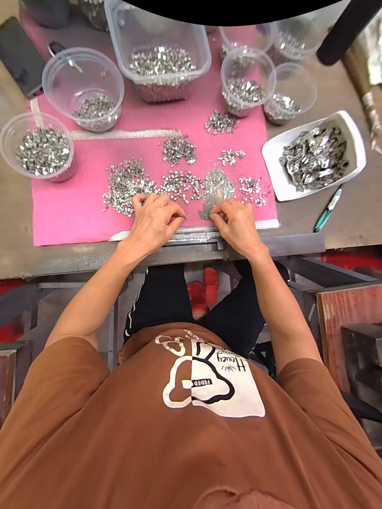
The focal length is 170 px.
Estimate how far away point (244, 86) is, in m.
0.345
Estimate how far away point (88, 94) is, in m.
0.303
